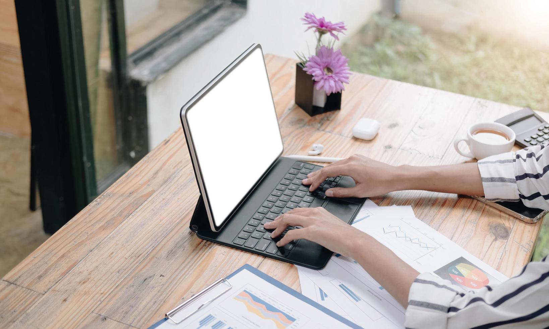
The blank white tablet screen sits 1.27 m from the camera.
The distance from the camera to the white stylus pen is 1.42 m.
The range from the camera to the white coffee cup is 1.42 m.
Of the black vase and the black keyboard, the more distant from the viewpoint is the black vase.
